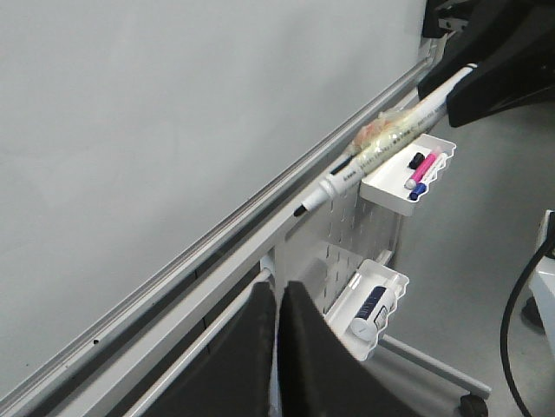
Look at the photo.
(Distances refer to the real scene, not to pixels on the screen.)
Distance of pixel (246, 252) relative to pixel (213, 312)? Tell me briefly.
About 6.0 centimeters apart.
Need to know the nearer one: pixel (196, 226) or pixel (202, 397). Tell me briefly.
Pixel (202, 397) is nearer.
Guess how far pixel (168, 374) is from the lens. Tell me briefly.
Close to 36.0 centimeters.
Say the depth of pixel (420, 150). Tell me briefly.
Close to 70.1 centimeters.
